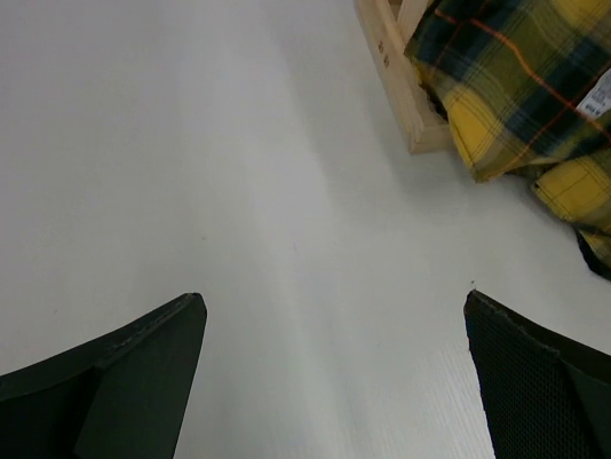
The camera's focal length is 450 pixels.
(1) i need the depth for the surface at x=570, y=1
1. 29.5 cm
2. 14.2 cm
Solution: 1.
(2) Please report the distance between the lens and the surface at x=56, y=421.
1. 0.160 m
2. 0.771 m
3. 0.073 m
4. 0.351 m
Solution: 3.
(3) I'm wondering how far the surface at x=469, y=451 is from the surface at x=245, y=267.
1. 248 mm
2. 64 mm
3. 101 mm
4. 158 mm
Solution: 1.
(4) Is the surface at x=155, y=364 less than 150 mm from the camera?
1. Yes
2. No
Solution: 1.
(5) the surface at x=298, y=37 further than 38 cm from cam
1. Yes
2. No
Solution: 1.
